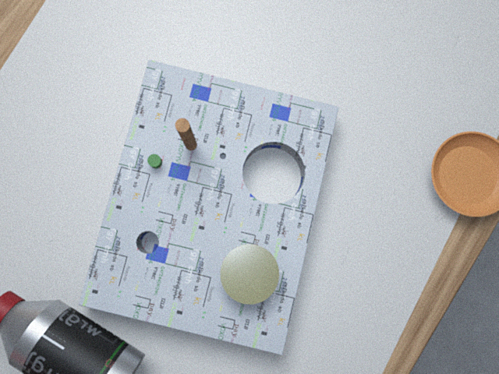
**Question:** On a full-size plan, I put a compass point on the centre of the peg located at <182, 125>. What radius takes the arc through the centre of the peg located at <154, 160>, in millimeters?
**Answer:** 33 millimetres.

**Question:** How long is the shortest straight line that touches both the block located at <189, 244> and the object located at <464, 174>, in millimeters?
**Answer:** 93 millimetres.

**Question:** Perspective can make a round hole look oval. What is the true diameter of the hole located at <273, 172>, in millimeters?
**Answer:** 53 millimetres.

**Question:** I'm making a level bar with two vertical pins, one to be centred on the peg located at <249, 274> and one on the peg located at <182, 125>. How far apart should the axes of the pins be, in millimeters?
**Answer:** 117 millimetres.

